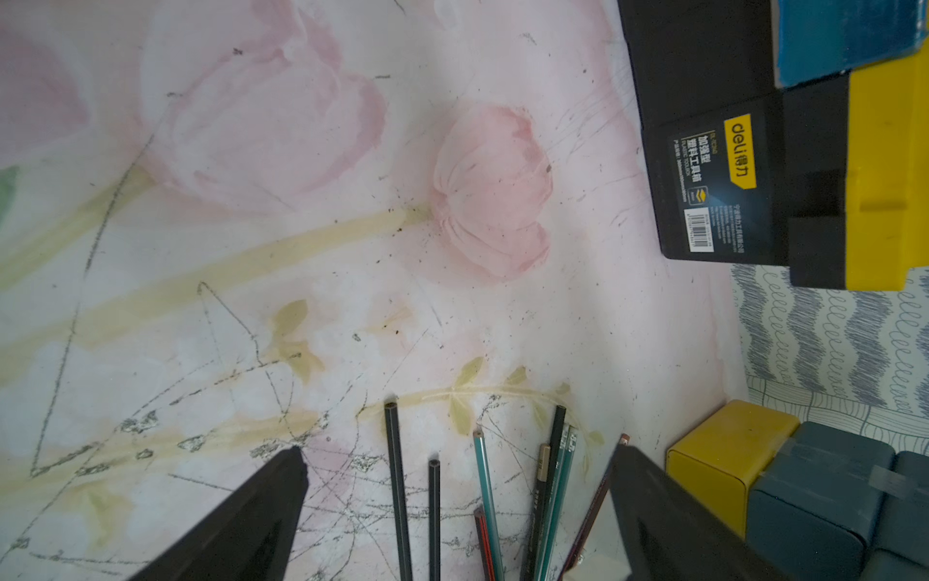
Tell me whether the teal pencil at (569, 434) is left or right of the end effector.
Right.
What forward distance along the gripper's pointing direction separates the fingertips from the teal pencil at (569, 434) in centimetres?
Roughly 13.1 cm.
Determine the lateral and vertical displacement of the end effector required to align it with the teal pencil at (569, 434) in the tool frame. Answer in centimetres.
9.5 cm right, 14.5 cm down.
